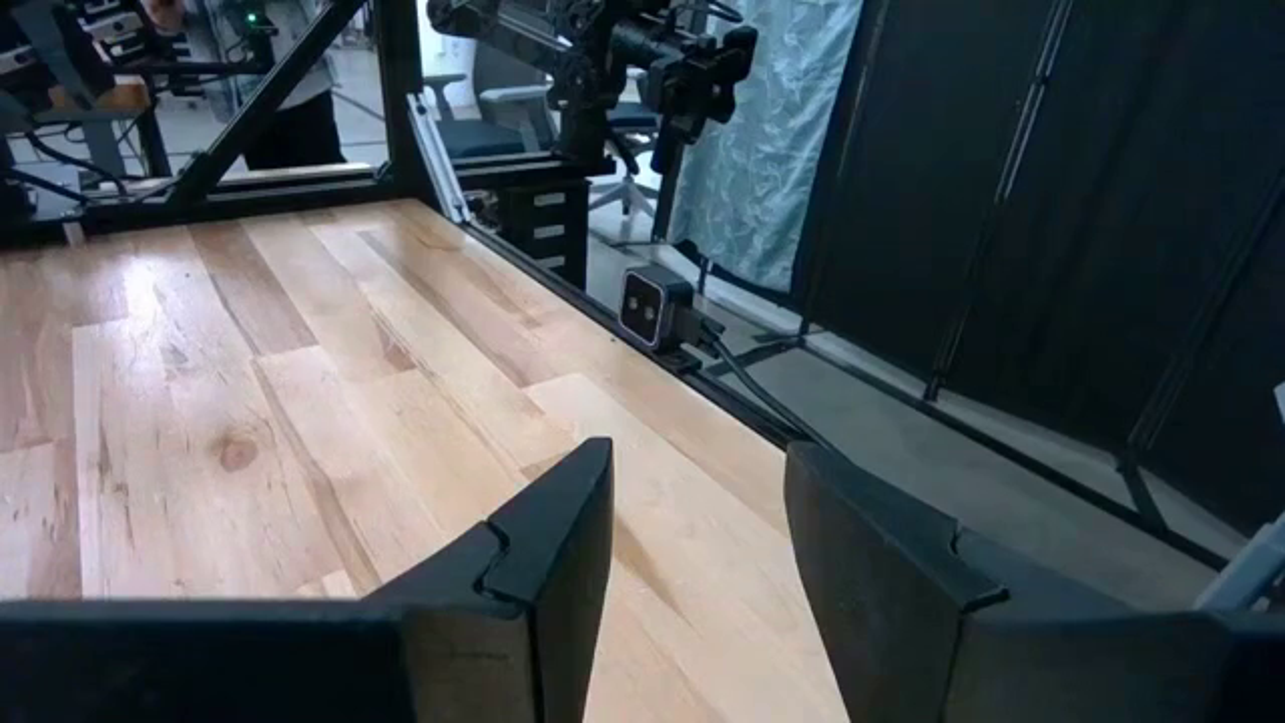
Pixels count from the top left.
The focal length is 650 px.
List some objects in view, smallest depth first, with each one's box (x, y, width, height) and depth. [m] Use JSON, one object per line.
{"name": "small black camera", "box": [618, 265, 77, 88], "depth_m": 0.445}
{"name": "black partition panel", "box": [948, 0, 337, 448], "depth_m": 1.664}
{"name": "black partition panel", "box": [1144, 211, 141, 321], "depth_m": 1.666}
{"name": "black partition panel", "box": [797, 0, 255, 374], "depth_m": 2.241}
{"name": "light blue curtain", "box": [669, 0, 194, 291], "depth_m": 2.906}
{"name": "office chair", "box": [424, 42, 132, 117], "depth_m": 2.909}

